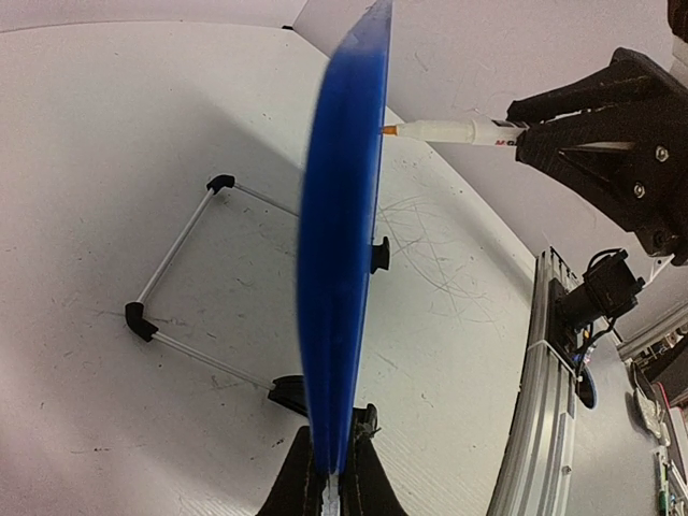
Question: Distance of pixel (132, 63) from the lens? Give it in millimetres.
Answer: 347mm

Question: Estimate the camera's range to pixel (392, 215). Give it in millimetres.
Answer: 439mm

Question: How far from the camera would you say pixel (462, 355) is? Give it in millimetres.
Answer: 351mm

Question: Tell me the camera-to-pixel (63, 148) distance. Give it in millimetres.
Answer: 234mm

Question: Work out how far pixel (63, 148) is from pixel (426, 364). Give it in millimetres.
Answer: 365mm

